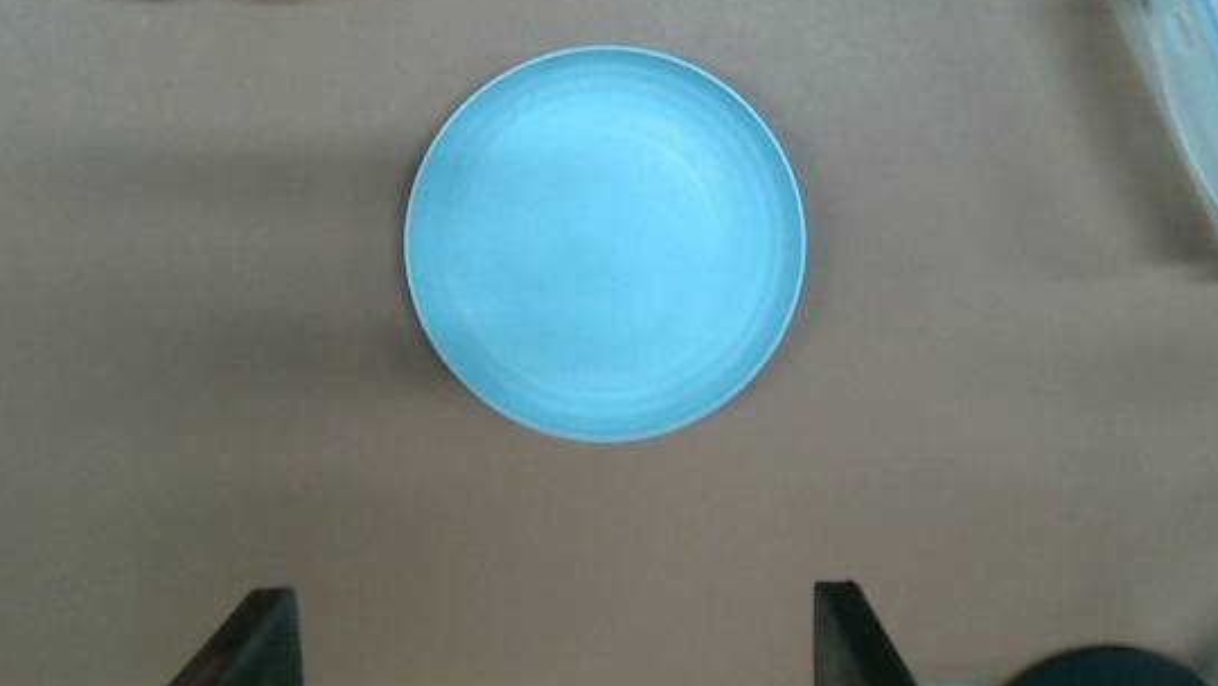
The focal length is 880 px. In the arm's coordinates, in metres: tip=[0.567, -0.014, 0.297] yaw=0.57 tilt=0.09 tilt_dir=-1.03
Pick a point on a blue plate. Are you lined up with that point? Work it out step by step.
Blue plate: pixel (607, 229)
Going straight down, the gripper lands at: (591, 274)
Error right in the picture ≈ 0.009 m
Error up in the picture ≈ 0.024 m
Picture right, in the arm's axes = (cos(yaw), sin(yaw)) = (cos(0.57), sin(0.57)) = (0.842, 0.540)
Picture up, in the arm's axes = (-sin(yaw), cos(yaw)) = (-0.540, 0.842)
Move = error right × picture right + error up × picture up = 0.009 × (0.842, 0.540) + 0.024 × (-0.540, 0.842) = (-0.005, 0.025) m
Goal = tip + move = (0.567, -0.014) + (-0.005, 0.025) = (0.562, 0.011) m
Length of the move = √((-0.005)² + 0.025²) = 0.025 m
Lined up (within 0.02 m)? 0.025 ≥ 0.02, so no
